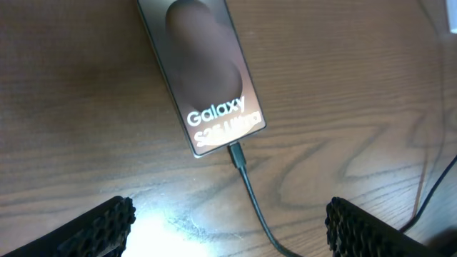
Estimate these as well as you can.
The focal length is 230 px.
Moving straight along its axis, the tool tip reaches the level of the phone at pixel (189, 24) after 5.9 inches.
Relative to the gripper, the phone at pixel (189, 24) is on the left.
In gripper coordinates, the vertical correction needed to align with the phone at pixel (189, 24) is 2.6 inches up.
